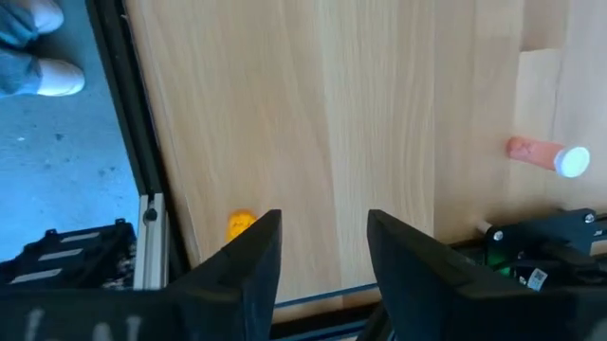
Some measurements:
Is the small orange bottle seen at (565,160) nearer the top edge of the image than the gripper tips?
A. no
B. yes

B.

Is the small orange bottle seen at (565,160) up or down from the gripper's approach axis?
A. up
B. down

B.

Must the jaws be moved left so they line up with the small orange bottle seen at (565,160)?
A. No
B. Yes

A.

